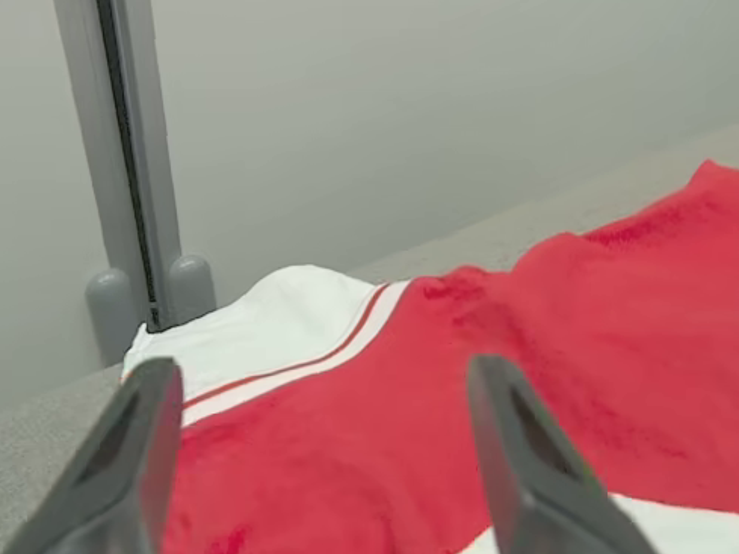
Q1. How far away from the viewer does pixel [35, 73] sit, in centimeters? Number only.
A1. 50.3

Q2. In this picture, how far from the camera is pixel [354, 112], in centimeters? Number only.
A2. 67.1

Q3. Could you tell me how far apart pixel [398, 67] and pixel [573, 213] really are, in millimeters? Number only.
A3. 262

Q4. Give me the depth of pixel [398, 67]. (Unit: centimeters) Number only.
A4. 67.9

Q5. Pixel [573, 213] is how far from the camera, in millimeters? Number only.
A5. 492

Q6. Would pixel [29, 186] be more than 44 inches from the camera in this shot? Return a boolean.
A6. False

